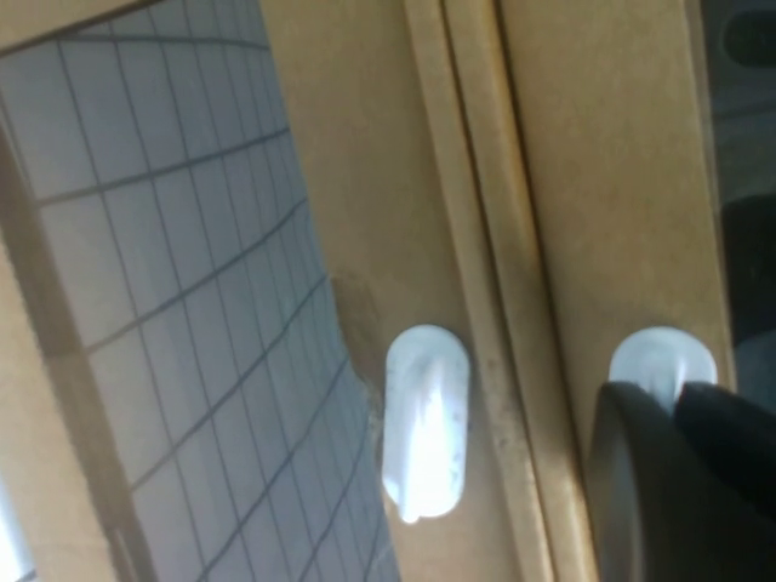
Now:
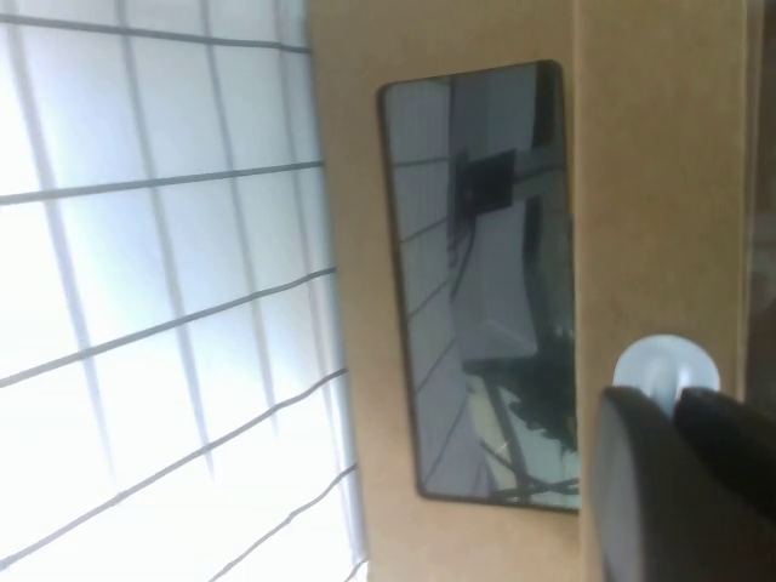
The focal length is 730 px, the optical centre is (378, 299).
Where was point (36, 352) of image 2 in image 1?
out of view
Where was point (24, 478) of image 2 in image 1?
out of view
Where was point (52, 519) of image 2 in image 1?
out of view
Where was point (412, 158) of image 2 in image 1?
[44, 198]
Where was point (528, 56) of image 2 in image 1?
out of view
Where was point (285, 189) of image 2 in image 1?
out of view
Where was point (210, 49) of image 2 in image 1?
out of view
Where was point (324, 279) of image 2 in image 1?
out of view
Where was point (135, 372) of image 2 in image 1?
out of view
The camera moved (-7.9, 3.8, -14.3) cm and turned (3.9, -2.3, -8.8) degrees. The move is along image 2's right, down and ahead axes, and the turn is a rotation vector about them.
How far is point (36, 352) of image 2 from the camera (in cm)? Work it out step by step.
In image 1: out of view, so can't triangulate
Depth by eye ~ 21.7 cm
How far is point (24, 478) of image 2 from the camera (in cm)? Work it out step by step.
In image 1: out of view, so can't triangulate
Depth by eye ~ 21.2 cm
